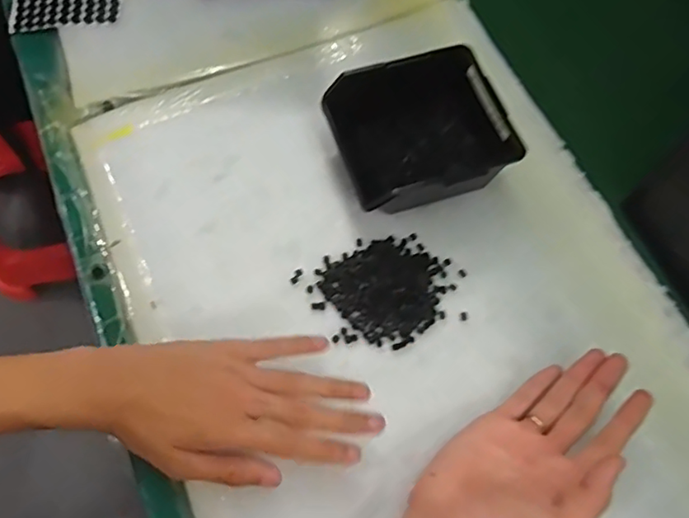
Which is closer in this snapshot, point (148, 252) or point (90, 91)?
point (148, 252)

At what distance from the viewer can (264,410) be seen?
1.180ft

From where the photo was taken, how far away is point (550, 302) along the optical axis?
0.456 meters

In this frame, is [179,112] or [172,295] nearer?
[172,295]

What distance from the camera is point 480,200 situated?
19.27 inches

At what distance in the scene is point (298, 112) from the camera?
1.685 ft

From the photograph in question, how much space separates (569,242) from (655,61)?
0.241m

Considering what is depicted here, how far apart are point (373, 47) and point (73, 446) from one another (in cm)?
98.4

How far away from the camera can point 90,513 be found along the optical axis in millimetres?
1094

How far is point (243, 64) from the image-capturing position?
1.777 ft

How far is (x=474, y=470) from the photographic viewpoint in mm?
369

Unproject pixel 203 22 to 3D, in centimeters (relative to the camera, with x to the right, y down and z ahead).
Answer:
(-13.9, -23.3, 56.0)

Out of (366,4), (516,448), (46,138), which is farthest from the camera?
(366,4)

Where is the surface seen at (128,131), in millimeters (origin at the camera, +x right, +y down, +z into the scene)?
(-192, -113, 503)

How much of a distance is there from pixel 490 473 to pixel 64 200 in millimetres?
397

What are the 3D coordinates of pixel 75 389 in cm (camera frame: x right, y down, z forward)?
(-16.8, 8.2, 35.5)

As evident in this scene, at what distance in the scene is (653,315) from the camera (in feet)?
1.481

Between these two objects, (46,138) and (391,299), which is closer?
(391,299)

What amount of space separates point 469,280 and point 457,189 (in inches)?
3.25

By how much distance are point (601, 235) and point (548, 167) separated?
75 millimetres

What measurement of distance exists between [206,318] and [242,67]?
0.820 ft

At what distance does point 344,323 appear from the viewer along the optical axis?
0.439 metres

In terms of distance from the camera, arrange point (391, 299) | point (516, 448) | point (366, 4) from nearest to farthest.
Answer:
point (516, 448) < point (391, 299) < point (366, 4)
